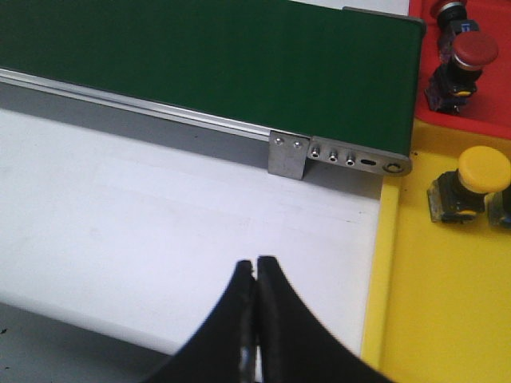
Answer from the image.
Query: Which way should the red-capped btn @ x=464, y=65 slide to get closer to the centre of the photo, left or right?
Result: left
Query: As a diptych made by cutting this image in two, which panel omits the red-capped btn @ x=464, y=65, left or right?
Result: left
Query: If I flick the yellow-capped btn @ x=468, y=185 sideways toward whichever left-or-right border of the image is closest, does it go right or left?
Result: right
